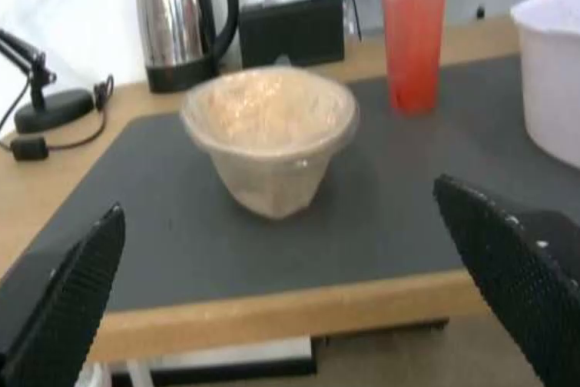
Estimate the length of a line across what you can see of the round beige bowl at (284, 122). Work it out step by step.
Real size ≈ 15.1 cm
Opposite edges: (215, 171), (341, 84)
Size in the image = sqrt((341 - 215)^2 + (171 - 84)^2) = 153 px
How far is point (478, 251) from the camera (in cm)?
10.5
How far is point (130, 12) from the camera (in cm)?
88.7
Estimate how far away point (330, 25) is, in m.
0.72
